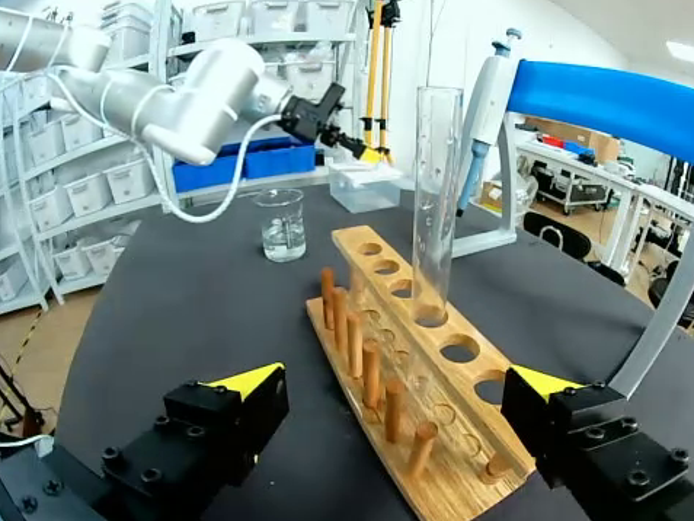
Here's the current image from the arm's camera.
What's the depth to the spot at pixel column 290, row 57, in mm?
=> It's roughly 1387 mm from the lens.
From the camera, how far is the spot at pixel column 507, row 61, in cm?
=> Roughly 23.9 cm from the viewpoint.
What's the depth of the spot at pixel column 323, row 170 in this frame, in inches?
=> I'd estimate 70.9 in.
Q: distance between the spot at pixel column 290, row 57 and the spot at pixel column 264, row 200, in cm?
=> Roughly 143.3 cm.
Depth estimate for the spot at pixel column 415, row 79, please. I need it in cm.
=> Approximately 221.4 cm.
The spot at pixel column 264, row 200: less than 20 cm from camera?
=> no
